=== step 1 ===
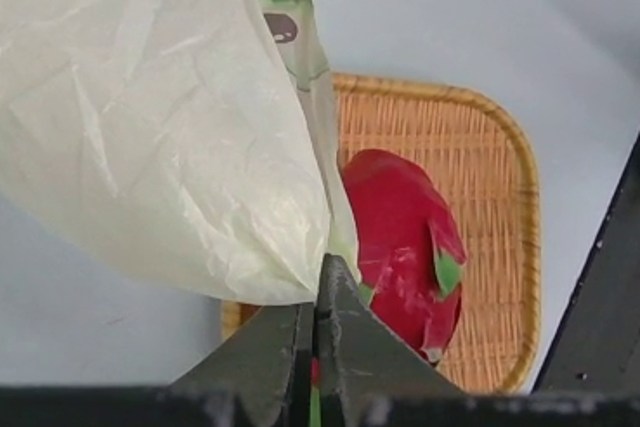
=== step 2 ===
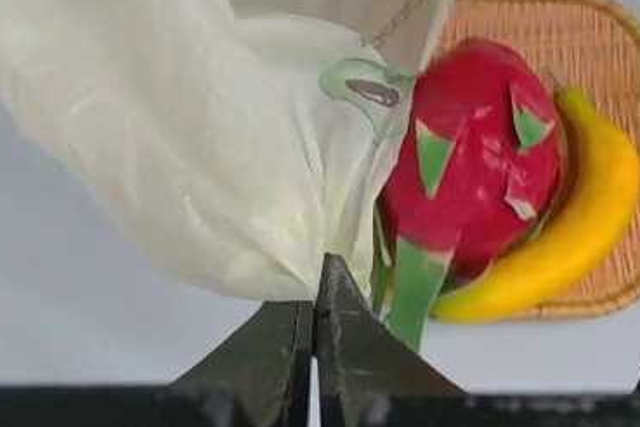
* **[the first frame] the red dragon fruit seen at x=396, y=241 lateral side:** right
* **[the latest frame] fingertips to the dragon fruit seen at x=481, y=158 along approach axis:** 0.13 metres
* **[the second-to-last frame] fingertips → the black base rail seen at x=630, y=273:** 0.40 metres
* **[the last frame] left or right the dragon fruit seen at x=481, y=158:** right
